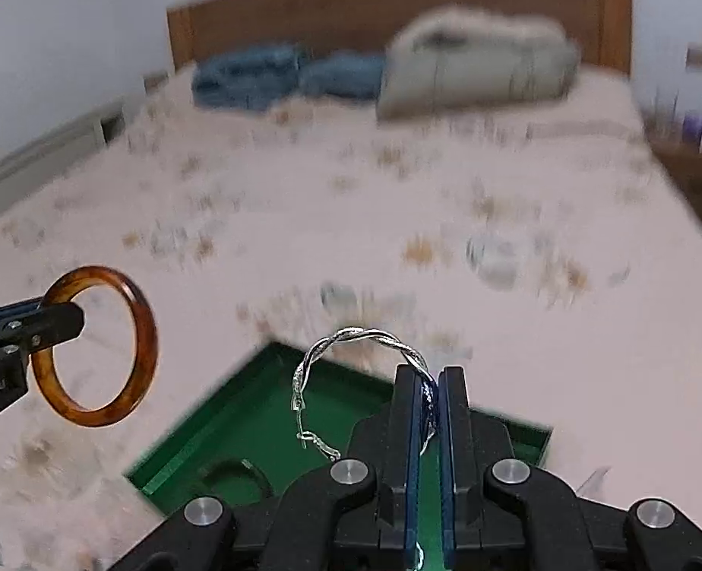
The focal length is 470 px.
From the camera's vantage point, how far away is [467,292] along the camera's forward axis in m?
0.557

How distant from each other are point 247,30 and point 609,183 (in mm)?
1538

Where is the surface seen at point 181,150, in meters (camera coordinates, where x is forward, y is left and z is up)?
(1.347, 0.539, 0.404)

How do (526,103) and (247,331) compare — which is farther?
(526,103)

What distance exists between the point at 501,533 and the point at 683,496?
1.091 feet

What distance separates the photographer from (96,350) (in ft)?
1.844

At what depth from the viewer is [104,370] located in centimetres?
52.4

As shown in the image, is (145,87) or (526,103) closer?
(526,103)

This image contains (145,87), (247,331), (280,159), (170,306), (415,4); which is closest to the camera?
(247,331)

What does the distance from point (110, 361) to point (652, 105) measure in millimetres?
1792

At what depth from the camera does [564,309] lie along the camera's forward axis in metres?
0.501

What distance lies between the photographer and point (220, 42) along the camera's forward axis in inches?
68.14

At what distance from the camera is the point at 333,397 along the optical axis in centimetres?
45.0

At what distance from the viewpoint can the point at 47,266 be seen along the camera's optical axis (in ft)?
2.683

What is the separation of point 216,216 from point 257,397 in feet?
1.617

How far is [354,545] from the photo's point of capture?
0.066 meters

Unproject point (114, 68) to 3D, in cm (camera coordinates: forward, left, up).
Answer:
(201.1, 126.9, 106.6)
